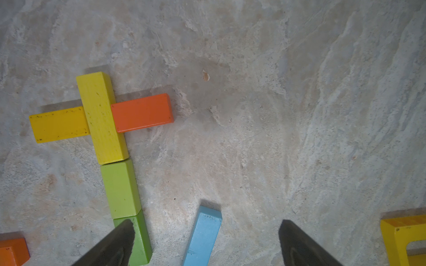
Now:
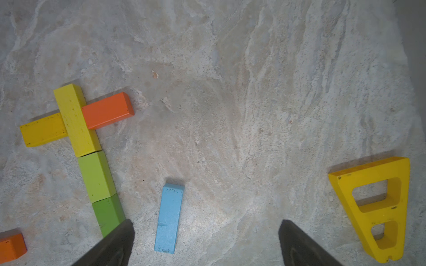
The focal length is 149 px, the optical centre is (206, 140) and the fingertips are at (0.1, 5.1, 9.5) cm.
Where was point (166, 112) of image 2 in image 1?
[212, 124]
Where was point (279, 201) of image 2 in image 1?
[321, 240]
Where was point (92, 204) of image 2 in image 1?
[113, 218]
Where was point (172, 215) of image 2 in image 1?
[205, 244]
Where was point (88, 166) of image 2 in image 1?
[113, 177]
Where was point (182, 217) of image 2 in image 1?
[214, 245]
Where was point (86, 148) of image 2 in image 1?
[112, 155]
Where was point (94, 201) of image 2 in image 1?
[117, 217]
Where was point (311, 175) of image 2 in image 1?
[362, 218]
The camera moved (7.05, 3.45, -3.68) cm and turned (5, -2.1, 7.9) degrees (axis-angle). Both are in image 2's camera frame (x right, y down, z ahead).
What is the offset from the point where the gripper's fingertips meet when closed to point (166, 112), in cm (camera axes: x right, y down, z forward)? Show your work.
Same point in image 1: (212, 124)
Lens distortion: small
Without the rotation = (212, 124) rotated by (-5, 2.1, -7.9) degrees = (216, 136)
Disparity in x = 216 − 166 = 50 px
Pixels from centre = 216 − 206 = 10 px
Depth = (focal length × move right − pixels from centre × move ahead) ÷ disparity = (149 × 7.05 − 10 × (-3.68)) ÷ 50 = (1050.45 − (-36.8)) ÷ 50 = 1087.25 ÷ 50 = 21.7 cm
Right of the camera ≈ -5.9 cm
Down from the camera ≈ -3.9 cm
From the fingertips = (right, down, depth) − fingertips = (-5.9, -3.9, 21.7) − (0.1, 5.1, 9.5) = (-6.0, -9.0, 12.2) cm
If I closed now, would that point be between the fingertips? no
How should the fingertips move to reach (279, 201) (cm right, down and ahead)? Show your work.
Same point in image 1: (321, 240)
Lens distortion: small
Without the rotation = (321, 240) rotated by (-5, 2.1, -7.9) degrees = (353, 244)
Disparity in x = 353 − 279 = 74 px
Pixels from centre = 353 − 206 = 147 px
Depth = (focal length × move right − pixels from centre × move ahead) ÷ disparity = (149 × 7.05 − 147 × (-3.68)) ÷ 74 = (1050.45 − (-540.96)) ÷ 74 = 1591.41 ÷ 74 = 21.5 cm
Right of the camera ≈ 10.5 cm
Down from the camera ≈ 8.1 cm
From the fingertips = (right, down, depth) − fingertips = (10.5, 8.1, 21.5) − (0.1, 5.1, 9.5) = (10.4, 3.0, 12.0) cm
If I closed now, would that point be between the fingertips? no
